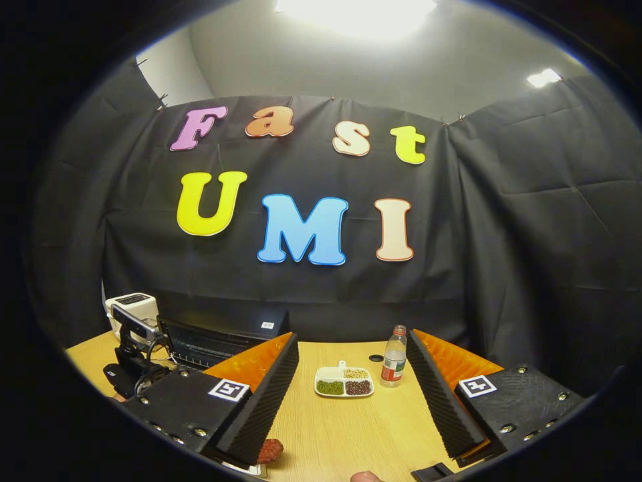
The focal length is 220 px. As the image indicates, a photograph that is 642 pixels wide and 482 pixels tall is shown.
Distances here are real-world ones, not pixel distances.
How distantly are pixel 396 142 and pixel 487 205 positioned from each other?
0.558 metres

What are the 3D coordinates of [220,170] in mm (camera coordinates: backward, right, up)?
(-833, -453, 350)

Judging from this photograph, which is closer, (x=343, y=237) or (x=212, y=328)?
(x=212, y=328)

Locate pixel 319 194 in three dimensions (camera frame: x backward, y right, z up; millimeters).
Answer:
(-849, -7, 211)

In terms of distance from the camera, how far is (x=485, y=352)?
0.561 m

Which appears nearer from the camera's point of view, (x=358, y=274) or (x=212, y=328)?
(x=212, y=328)

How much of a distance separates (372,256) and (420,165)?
0.569m

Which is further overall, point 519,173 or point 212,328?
point 519,173

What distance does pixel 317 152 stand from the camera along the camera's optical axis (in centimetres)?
87.3

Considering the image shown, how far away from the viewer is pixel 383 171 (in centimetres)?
88.3

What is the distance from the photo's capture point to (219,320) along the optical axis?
1.543ft

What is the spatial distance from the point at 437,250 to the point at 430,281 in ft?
0.525

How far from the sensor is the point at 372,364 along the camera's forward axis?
1.793 feet

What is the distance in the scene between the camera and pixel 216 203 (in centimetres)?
82.0

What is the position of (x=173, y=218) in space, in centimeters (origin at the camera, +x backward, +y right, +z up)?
(-79.8, -67.0, 11.6)

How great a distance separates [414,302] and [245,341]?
67.8 cm

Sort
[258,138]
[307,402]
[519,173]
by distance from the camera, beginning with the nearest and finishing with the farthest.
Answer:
[307,402]
[519,173]
[258,138]

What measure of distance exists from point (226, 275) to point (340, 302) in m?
0.468

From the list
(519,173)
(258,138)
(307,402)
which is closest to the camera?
(307,402)

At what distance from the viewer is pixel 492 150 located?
686 millimetres

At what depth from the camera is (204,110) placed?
0.827m

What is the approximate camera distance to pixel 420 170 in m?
0.899

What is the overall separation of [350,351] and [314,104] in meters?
1.266
